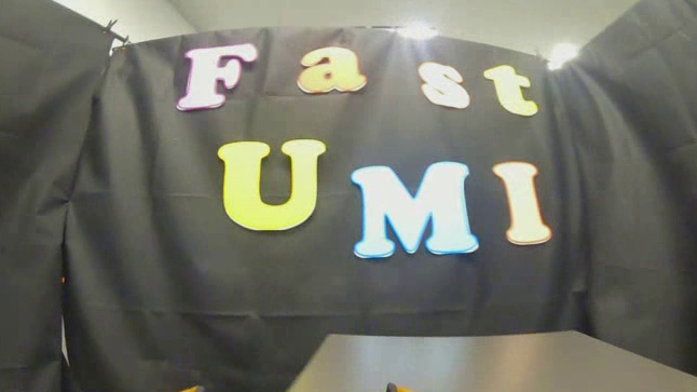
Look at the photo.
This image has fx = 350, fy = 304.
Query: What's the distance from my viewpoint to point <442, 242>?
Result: Approximately 937 mm.
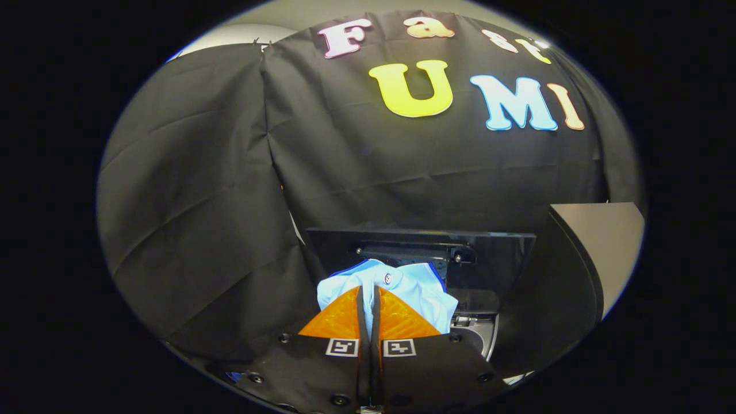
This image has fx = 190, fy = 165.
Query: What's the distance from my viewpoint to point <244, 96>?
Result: Approximately 498 mm.
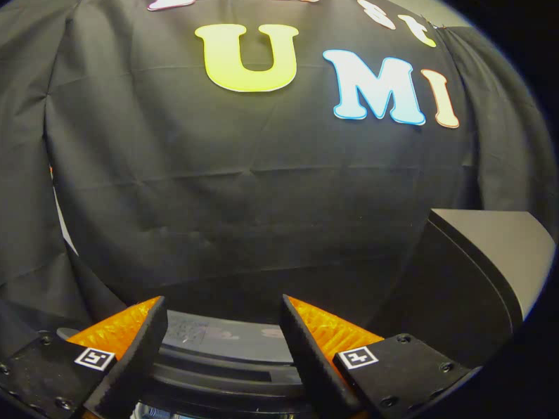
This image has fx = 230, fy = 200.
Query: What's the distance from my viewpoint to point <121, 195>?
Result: Approximately 500 mm.
